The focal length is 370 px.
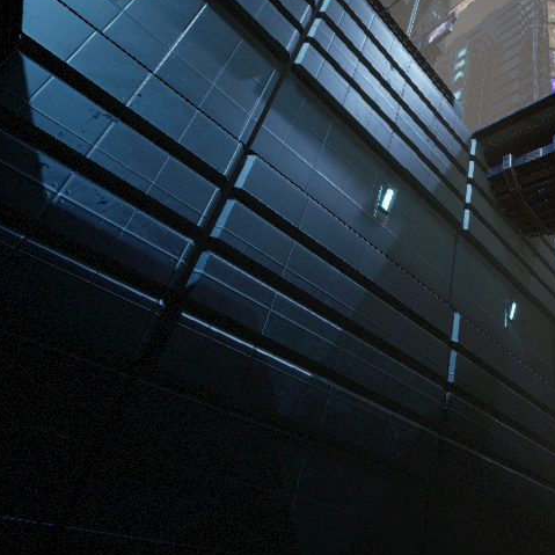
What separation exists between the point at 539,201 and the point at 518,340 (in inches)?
162

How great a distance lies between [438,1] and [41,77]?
48981 mm

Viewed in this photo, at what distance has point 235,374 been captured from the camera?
5.10 m

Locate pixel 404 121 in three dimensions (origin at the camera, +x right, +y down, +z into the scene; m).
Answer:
(3.16, -3.84, 8.74)

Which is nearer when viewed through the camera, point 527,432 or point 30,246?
point 30,246

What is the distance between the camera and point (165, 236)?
491 centimetres

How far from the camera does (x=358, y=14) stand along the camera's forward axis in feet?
27.8

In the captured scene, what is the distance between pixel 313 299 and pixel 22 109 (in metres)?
4.47

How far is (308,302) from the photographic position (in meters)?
6.16

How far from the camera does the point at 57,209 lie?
430 cm

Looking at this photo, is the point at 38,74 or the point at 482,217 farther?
the point at 482,217

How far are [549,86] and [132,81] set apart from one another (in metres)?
65.0

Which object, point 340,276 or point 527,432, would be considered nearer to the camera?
point 340,276

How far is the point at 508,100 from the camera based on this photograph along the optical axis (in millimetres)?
49829

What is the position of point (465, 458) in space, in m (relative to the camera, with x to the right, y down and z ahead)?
(3.94, 3.77, 7.55)

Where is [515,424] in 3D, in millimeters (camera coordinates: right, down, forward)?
(6054, 3743, 9063)

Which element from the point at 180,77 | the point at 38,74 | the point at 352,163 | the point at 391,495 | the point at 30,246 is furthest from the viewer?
the point at 352,163

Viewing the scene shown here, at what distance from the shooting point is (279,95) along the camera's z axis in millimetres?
6825

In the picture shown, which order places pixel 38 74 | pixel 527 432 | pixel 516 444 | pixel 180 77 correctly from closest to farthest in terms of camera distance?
pixel 38 74 < pixel 180 77 < pixel 516 444 < pixel 527 432

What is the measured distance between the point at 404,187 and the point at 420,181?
0.42 metres

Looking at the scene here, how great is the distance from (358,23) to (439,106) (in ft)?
10.6

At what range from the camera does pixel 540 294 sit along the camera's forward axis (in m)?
11.4

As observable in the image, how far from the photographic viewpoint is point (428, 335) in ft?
25.1
